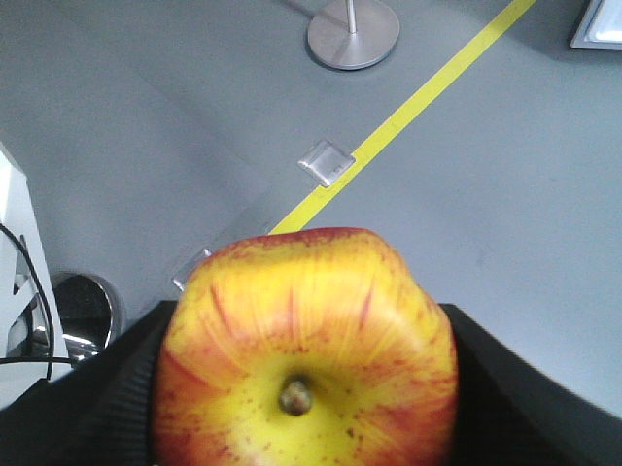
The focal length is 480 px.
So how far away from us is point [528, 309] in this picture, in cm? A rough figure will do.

Approximately 107 centimeters.

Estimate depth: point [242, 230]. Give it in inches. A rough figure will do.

Looks like 49 inches.

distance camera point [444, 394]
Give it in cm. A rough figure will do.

The depth is 10 centimeters.

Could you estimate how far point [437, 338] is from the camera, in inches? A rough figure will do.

About 4 inches from the camera.

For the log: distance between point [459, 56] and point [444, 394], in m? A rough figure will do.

roughly 1.46 meters

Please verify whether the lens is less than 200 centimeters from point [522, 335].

Yes

